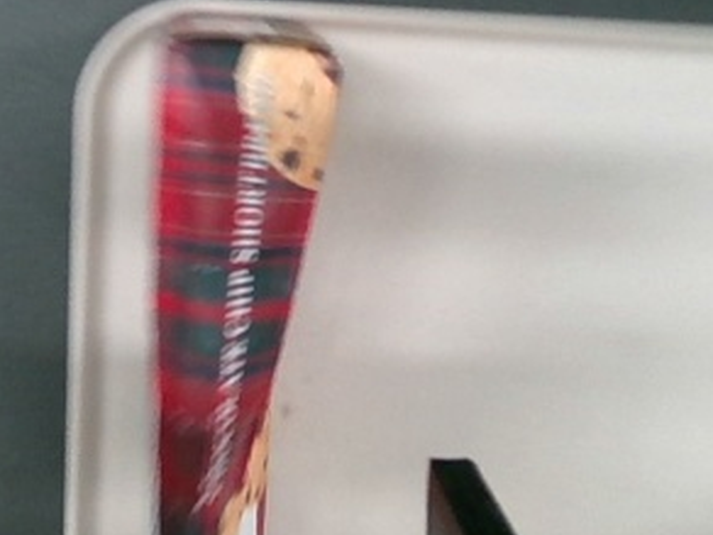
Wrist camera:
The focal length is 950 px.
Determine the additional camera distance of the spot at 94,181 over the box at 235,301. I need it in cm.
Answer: Just about 5.2 cm.
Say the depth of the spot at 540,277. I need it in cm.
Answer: It's roughly 30.6 cm from the lens.
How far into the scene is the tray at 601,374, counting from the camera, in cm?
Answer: Estimated at 32.0 cm.
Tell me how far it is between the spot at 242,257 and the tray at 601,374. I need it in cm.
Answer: My estimate is 15.3 cm.
